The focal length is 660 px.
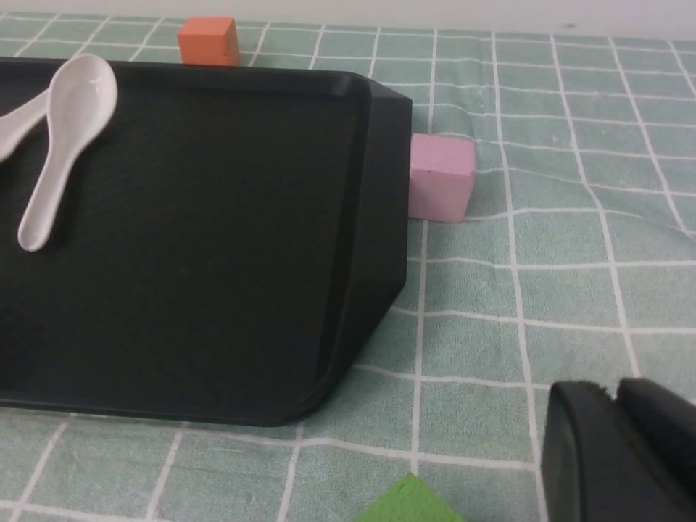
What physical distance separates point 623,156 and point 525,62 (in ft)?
0.463

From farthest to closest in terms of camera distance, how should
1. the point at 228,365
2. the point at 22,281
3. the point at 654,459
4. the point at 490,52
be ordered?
the point at 490,52
the point at 22,281
the point at 228,365
the point at 654,459

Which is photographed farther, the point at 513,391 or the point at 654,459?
the point at 513,391

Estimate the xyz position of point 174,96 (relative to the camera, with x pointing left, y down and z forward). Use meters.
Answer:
(0.126, -0.119, 0.480)

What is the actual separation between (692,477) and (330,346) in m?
0.227

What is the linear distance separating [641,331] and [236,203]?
227mm

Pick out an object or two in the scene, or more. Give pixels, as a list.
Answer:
- green block (411, 504)

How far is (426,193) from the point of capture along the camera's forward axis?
368mm

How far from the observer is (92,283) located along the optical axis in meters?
0.338

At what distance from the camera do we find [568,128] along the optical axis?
460 mm

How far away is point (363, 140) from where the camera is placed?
15.71 inches

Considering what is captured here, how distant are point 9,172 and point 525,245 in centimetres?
31.4

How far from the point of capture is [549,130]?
458mm

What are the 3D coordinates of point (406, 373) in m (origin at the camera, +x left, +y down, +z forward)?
(-0.026, 0.051, 0.297)

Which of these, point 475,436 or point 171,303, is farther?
point 171,303

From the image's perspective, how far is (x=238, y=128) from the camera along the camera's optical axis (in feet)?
1.469

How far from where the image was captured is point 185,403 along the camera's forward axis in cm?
28.3

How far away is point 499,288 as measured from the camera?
337 mm
